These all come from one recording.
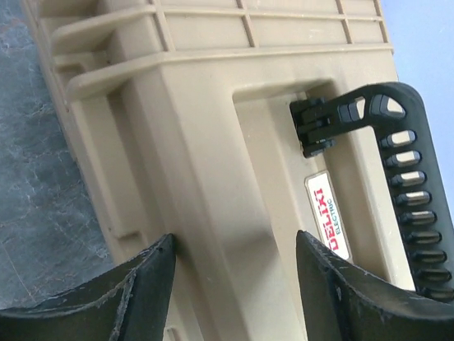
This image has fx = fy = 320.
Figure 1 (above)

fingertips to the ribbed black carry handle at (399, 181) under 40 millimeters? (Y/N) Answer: N
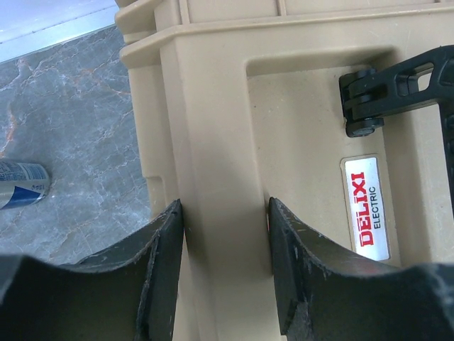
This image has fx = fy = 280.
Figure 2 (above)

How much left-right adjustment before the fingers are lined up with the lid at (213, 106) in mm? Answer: 7 to the left
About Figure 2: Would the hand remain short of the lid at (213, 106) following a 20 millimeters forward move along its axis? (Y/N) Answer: Y
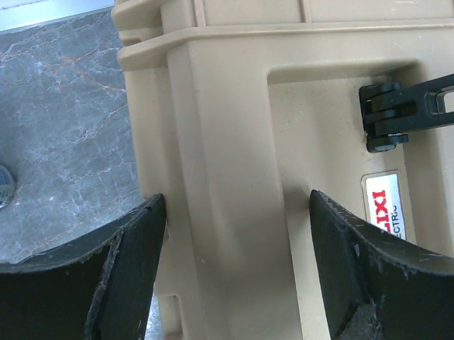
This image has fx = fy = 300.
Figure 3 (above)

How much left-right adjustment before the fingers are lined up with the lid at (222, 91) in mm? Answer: 7 to the left
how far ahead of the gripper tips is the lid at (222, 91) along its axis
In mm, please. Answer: 32
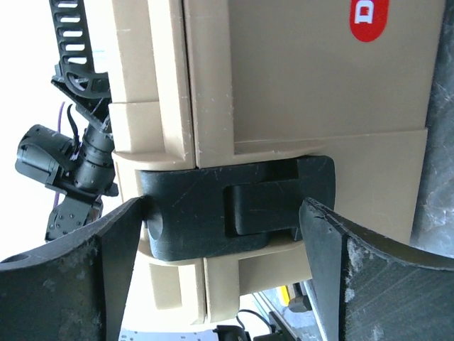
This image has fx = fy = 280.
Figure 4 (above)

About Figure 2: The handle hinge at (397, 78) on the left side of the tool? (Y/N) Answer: N
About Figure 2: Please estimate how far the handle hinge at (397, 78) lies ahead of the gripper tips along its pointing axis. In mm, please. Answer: 39
